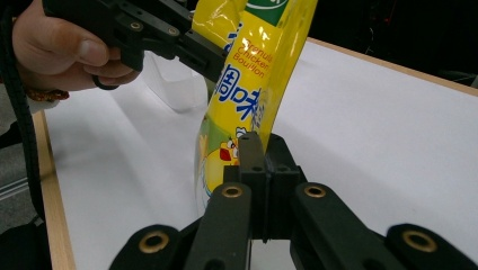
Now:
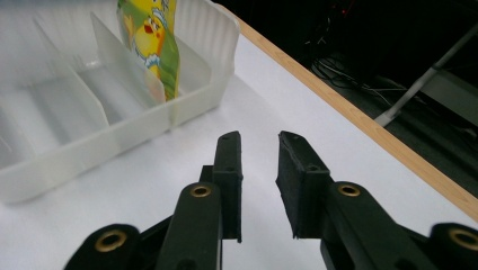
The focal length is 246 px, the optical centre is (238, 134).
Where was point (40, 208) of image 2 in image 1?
[195, 112]
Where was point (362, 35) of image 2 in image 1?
[409, 36]
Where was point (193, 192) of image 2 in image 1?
on the gripper
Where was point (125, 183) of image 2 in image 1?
hidden
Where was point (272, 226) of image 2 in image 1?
[324, 114]
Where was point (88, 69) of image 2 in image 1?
hidden
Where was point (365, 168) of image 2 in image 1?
[394, 87]
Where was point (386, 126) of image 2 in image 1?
hidden
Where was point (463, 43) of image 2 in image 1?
out of view
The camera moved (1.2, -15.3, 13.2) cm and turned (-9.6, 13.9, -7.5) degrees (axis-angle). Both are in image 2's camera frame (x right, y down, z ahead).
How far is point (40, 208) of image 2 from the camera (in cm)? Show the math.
Same point in image 1: (195, 112)
Lens distortion: small
Without the rotation = (195, 112) rotated by (9.6, -13.9, 7.5) degrees = (133, 56)
Shift in y = 56 - 208 = -152 px
Pixels from centre = 56 - 134 = -78 px
Depth = (focal length * move down - pixels from centre * move ahead) / shift = (246 * (-15.3) - (-78) * 13.2) / (-152) = (-3763.8 - (-1029.6)) / (-152) = -2734.2 / (-152) = 18.0 cm
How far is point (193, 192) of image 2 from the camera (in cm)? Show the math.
Same point in image 1: it moves with the camera, so can't triangulate
Depth by eye: about 6.8 cm
